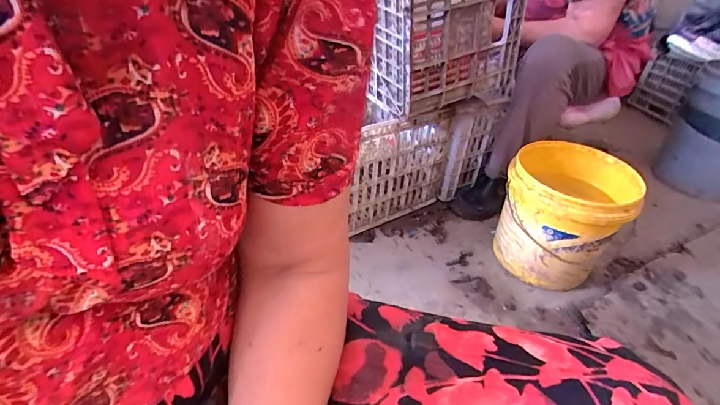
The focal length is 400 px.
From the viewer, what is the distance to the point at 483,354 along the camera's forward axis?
0.265 m

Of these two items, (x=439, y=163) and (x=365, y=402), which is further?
(x=439, y=163)

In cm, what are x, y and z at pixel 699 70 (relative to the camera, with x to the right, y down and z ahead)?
(134.2, -52.1, 158.5)

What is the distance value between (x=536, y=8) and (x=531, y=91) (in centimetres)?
31.8

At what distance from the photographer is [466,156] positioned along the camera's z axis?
1.186 meters

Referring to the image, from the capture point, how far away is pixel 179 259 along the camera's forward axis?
0.193 meters

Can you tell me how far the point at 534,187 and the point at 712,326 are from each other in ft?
1.597

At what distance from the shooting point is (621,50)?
1.119 metres

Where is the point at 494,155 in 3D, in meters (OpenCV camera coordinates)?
(0.377, -0.132, 1.126)

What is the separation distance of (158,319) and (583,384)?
0.255 meters

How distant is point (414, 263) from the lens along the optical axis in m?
0.997

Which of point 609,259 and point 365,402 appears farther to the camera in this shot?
point 609,259

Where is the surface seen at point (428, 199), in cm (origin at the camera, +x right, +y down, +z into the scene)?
(20.2, -1.0, 118.8)

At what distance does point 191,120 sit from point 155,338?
0.454 feet

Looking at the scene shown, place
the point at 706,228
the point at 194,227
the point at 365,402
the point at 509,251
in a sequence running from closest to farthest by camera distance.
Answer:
the point at 194,227 → the point at 365,402 → the point at 509,251 → the point at 706,228

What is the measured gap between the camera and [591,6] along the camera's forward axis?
3.450ft

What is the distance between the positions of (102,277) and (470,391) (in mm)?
216

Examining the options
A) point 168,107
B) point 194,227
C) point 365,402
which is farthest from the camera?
point 365,402

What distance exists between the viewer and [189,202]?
0.185 m

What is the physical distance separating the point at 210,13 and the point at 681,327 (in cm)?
109.5

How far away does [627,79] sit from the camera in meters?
1.179

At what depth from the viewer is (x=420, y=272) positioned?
3.190 feet

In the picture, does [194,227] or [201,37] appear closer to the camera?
[201,37]
